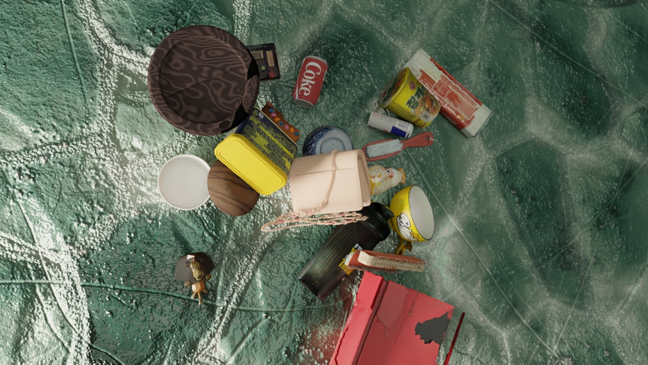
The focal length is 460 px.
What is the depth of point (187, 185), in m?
0.864
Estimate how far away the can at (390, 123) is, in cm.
98.8
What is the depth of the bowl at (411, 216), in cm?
96.4
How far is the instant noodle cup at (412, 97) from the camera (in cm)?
98.6
